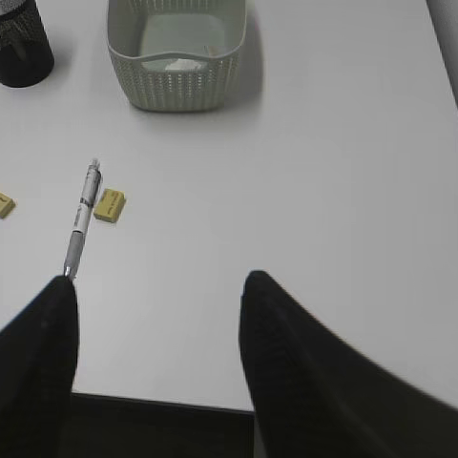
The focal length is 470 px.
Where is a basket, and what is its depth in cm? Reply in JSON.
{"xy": [180, 38], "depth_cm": 60.4}
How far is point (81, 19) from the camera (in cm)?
63.5
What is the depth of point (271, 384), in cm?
9.6
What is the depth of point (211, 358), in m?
0.40
